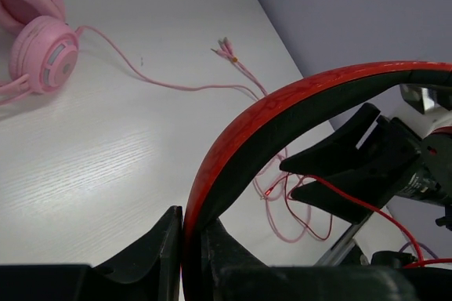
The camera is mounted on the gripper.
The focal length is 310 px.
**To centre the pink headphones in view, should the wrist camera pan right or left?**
Left

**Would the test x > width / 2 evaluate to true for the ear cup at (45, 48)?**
No

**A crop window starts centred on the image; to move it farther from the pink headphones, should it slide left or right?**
Right

